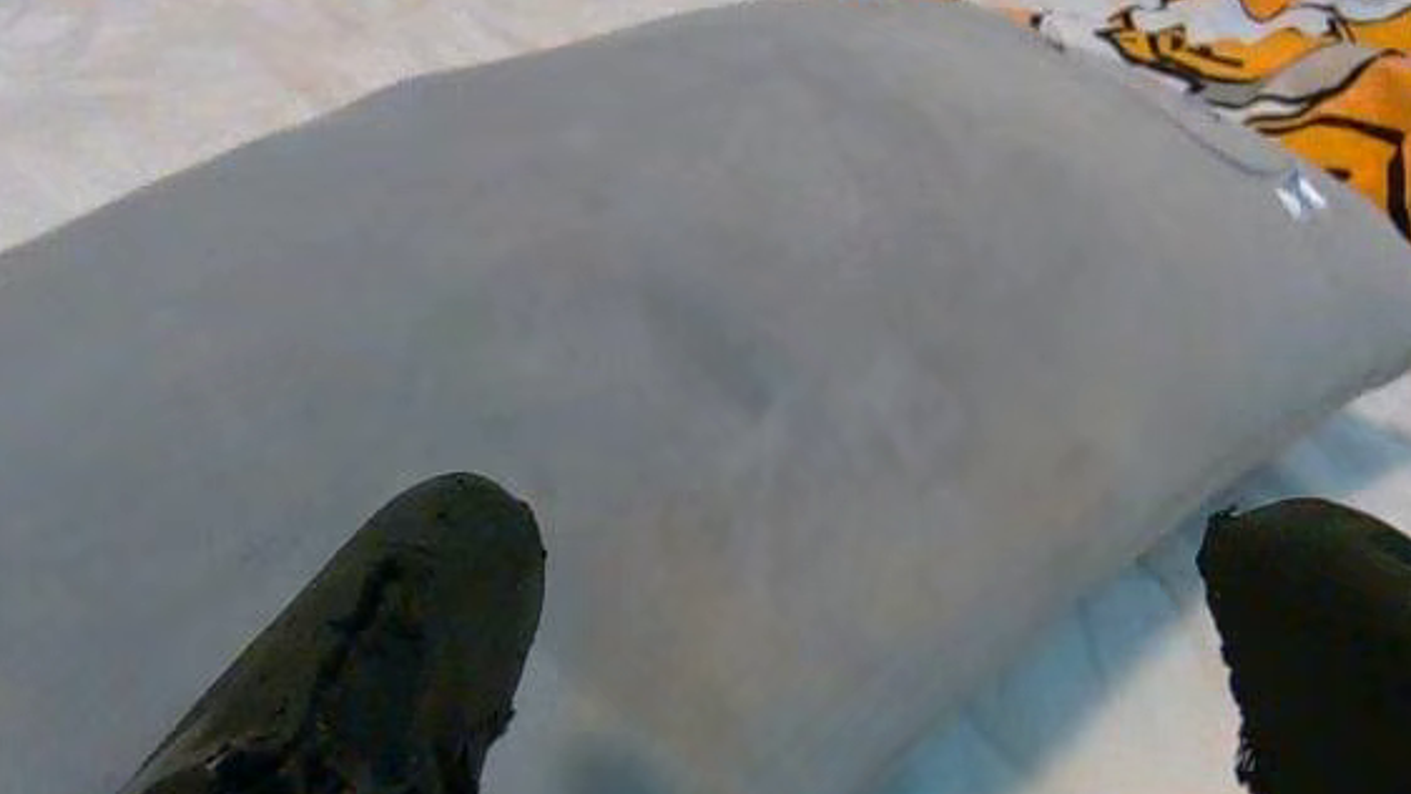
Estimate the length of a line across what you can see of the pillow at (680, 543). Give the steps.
True size: about 17.8 cm
Opposite edges: (321, 119), (877, 775)
Size in the image = sqrt((877 - 321)^2 + (775 - 119)^2) = 860 px
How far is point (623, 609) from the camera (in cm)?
15.1
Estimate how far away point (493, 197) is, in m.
0.19
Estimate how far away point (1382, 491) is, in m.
0.34
